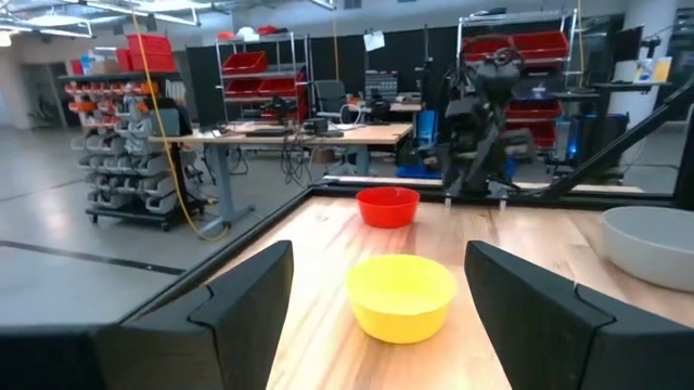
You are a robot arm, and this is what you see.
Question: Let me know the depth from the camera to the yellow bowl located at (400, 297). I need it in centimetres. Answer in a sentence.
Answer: The range from the camera to the yellow bowl located at (400, 297) is 40 centimetres.

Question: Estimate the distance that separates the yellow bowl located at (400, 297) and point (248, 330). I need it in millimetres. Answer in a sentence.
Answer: Measured in 3D, the distance from the yellow bowl located at (400, 297) to point (248, 330) is 350 millimetres.

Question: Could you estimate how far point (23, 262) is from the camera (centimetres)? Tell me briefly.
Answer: Point (23, 262) lies at roughly 218 centimetres from the camera.

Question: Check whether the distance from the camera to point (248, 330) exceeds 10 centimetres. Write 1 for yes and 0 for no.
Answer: 0

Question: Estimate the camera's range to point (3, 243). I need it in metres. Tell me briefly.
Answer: The z-distance from the camera to point (3, 243) is 2.44 metres.

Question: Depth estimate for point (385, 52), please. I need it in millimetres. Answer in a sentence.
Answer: From the viewpoint of this photo, point (385, 52) is 4169 millimetres away.

